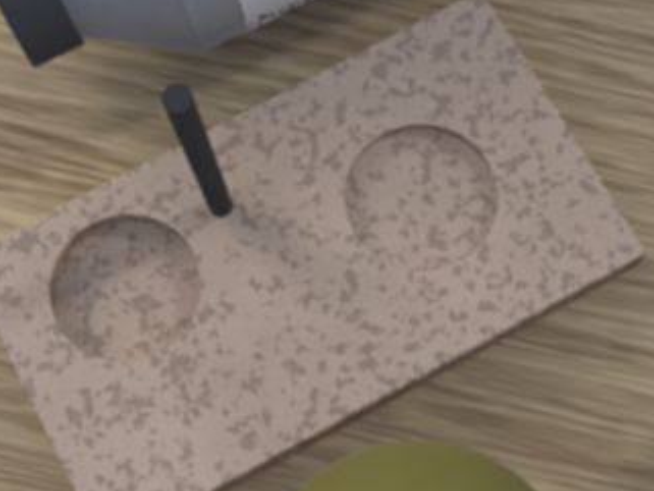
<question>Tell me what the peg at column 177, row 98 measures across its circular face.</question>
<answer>0.006 metres.</answer>
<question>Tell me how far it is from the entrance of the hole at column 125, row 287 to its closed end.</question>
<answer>0.006 metres.</answer>
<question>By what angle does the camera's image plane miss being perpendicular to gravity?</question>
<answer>16°.</answer>
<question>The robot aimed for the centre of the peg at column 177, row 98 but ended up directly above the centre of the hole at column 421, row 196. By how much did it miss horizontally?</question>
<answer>0.047 metres.</answer>
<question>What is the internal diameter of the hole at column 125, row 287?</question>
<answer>0.036 metres.</answer>
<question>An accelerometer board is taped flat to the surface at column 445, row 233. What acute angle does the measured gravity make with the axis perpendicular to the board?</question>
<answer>0°.</answer>
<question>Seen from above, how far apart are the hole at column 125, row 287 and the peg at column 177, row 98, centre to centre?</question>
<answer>0.029 metres.</answer>
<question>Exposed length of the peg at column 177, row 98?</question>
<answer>0.066 metres.</answer>
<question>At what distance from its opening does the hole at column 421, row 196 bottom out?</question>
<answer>0.003 metres.</answer>
